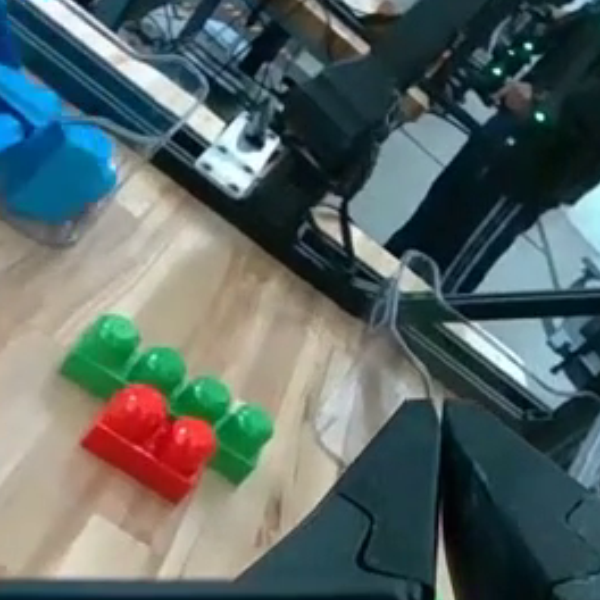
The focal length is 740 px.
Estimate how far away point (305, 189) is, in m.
0.66
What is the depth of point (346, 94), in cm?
62.4
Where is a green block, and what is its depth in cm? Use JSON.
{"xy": [101, 357], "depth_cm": 41.1}
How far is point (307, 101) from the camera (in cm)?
62.9
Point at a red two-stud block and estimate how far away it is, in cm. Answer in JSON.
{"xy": [155, 448], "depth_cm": 39.5}
